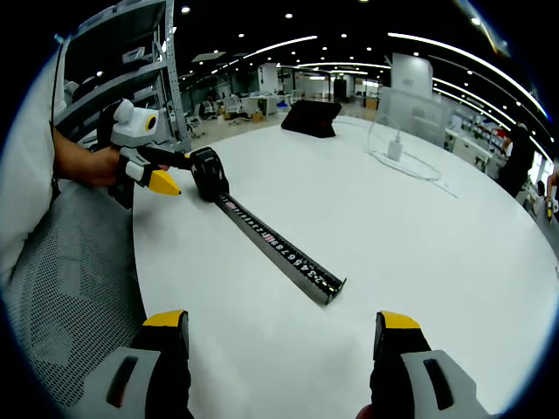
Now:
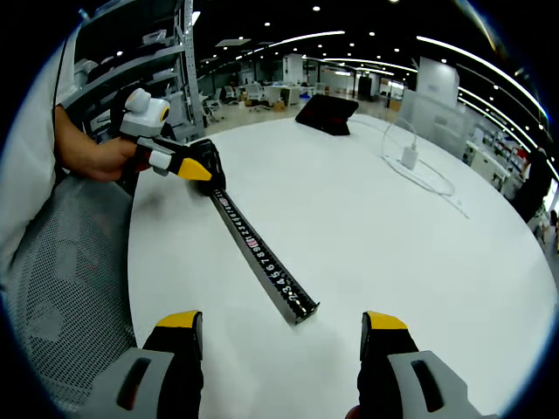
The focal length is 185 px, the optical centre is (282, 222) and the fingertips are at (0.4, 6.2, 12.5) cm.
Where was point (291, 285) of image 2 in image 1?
[315, 269]
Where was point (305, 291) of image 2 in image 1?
[329, 273]
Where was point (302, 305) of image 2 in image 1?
[329, 286]
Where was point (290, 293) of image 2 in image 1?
[315, 277]
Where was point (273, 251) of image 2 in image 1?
[291, 243]
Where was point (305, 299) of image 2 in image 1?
[331, 280]
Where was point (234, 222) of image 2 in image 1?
[246, 221]
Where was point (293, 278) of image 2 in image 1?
[315, 262]
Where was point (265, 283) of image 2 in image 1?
[289, 271]
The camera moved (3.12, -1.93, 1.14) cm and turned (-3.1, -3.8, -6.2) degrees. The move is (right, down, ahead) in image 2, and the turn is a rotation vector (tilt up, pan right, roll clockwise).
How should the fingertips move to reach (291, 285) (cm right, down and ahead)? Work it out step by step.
In image 1: (315, 269)
Lens distortion: small
With the camera's turn undone = (315, 269) rotated by (3.1, 3.8, 6.2) degrees = (323, 263)
Shift in x = 323 - 291 = 32 px
Pixels from centre = 323 - 282 = 41 px
Depth = (focal length · move right - pixels from centre · move ahead) / shift = (185 · 3.12 - 41 · 1.14) / 32 = (577.2 - 46.74) / 32 = 530.46 / 32 = 16.6 cm
Right of the camera ≈ 0.8 cm
Down from the camera ≈ 5.9 cm
From the fingertips = (right, down, depth) - fingertips = (0.8, 5.9, 16.6) - (0.4, 6.2, 12.5) = (0.4, -0.3, 4.1) cm
If I closed now, would that point be between the fingertips? no
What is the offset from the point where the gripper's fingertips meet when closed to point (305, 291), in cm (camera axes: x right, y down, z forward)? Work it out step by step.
In image 1: (329, 273)
Lens distortion: small
With the camera's turn undone = (329, 273) rotated by (3.1, 3.8, 6.2) degrees = (336, 269)
Shift in x = 336 - 305 = 31 px
Pixels from centre = 336 - 282 = 54 px
Depth = (focal length · move right - pixels from centre · move ahead) / shift = (185 · 3.12 - 54 · 1.14) / 31 = (577.2 - 61.56) / 31 = 515.64 / 31 = 16.6 cm
Right of the camera ≈ 2.2 cm
Down from the camera ≈ 6.6 cm
From the fingertips = (right, down, depth) - fingertips = (2.2, 6.6, 16.6) - (0.4, 6.2, 12.5) = (1.8, 0.4, 4.1) cm
If I closed now, would that point be between the fingertips? no
